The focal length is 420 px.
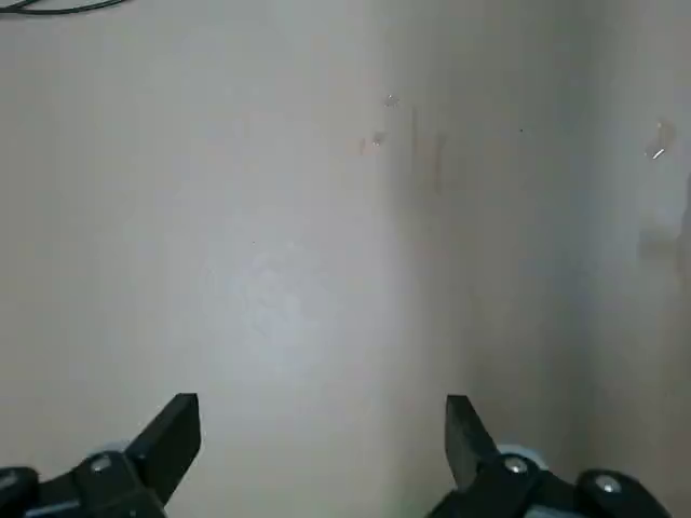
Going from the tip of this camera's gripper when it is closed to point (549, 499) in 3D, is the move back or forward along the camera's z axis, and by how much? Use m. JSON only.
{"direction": "back", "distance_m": 0.064}

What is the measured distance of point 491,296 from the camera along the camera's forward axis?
1.895 feet

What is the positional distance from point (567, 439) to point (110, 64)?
0.814 meters

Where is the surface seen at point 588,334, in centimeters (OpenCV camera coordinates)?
(33.8, 9.7, 58.2)

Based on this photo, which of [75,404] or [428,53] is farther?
[75,404]

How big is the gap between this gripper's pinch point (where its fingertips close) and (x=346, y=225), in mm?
424

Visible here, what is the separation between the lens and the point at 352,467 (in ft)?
2.020

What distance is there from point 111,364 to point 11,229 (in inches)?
9.07

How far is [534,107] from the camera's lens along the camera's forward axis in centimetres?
54.0

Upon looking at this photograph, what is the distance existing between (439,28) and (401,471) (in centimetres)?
61.2

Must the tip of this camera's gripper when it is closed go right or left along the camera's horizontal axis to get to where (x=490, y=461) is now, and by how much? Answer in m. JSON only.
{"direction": "right", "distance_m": 0.043}

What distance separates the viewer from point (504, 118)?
54.3 centimetres

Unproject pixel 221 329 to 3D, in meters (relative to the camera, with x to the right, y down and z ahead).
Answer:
(-0.177, 0.091, 0.590)

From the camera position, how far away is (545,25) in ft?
1.720

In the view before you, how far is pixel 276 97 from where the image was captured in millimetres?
543

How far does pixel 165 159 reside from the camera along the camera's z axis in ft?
1.824

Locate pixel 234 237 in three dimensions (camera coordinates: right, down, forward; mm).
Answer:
(-153, -37, 571)

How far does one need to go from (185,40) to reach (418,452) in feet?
2.127

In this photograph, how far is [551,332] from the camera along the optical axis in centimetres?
58.3

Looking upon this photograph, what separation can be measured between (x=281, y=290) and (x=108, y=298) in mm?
245

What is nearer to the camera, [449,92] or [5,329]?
[449,92]

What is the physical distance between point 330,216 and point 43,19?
442 millimetres

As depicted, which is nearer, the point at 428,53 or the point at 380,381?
the point at 428,53

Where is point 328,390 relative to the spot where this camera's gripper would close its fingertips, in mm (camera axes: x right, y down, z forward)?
(-18, 128, 443)

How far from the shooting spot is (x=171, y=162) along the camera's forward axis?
1.827 ft
